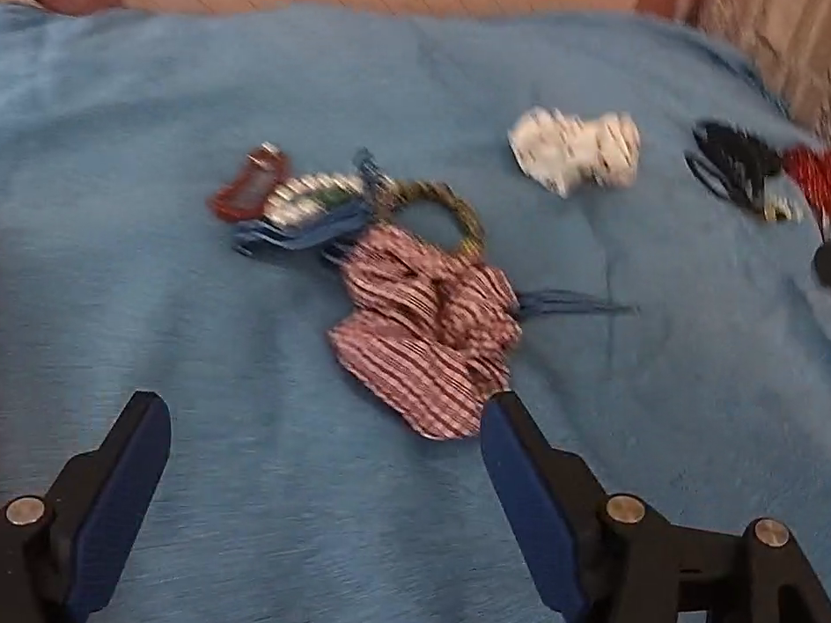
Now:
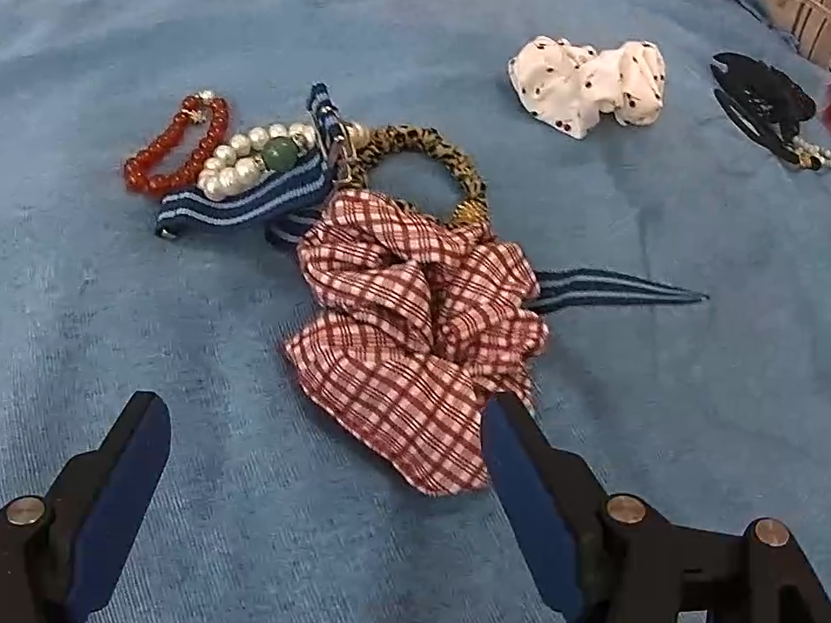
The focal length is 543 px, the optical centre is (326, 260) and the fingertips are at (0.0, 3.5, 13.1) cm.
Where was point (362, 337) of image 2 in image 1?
[387, 326]
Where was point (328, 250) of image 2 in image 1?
[364, 265]
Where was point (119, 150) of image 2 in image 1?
[202, 185]
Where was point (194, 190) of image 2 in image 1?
[264, 220]
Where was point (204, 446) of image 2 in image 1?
[270, 400]
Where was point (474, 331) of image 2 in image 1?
[466, 326]
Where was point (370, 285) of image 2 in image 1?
[395, 290]
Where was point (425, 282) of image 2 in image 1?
[434, 292]
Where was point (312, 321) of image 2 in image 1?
[350, 315]
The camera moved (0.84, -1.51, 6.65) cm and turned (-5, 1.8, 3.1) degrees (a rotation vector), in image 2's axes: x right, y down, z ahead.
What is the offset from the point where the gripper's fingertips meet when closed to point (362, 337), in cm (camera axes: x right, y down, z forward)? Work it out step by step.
Match in image 1: (387, 326)
Lens distortion: small
With the camera's turn undone = (387, 326) rotated by (5, -1.8, -3.1) degrees = (372, 275)
Shift in y = 275 - 337 = -62 px
Pixels from centre = 275 - 260 = 15 px
Depth = (focal length × move down - pixels from centre × move ahead) / shift = (543 × (-1.51) - 15 × 6.65) / (-62) = (-819.93 - 99.75) / (-62) = -919.68 / (-62) = 14.8 cm
Right of the camera = (x - centre x) × depth / focal length = (362 - 326) × 14.8 / 543 = 1.0 cm
Down from the camera = (y - centre y) × depth / focal length = (337 - 260) × 14.8 / 543 = 2.1 cm
Offset = (right, down, depth) - fingertips = (1.0, 2.1, 14.8) - (0.0, 3.5, 13.1) = (1.0, -1.4, 1.7) cm
Between the fingers? no
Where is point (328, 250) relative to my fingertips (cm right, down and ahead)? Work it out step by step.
Match in image 1: (364, 265)
Lens distortion: small
With the camera's turn undone = (364, 265) rotated by (5, -1.8, -3.1) degrees = (346, 216)
Shift in y = 216 - 250 = -34 px
Pixels from centre = 216 - 260 = -44 px
Depth = (focal length × move down - pixels from centre × move ahead) / shift = (543 × (-1.51) - (-44) × 6.65) / (-34) = (-819.93 - (-292.6)) / (-34) = -527.33 / (-34) = 15.5 cm
Right of the camera = (x - centre x) × depth / focal length = (328 - 326) × 15.5 / 543 = 0.1 cm
Down from the camera = (y - centre y) × depth / focal length = (250 - 260) × 15.5 / 543 = -0.3 cm
Offset = (right, down, depth) - fingertips = (0.1, -0.3, 15.5) - (0.0, 3.5, 13.1) = (0.1, -3.8, 2.4) cm
Between the fingers? no
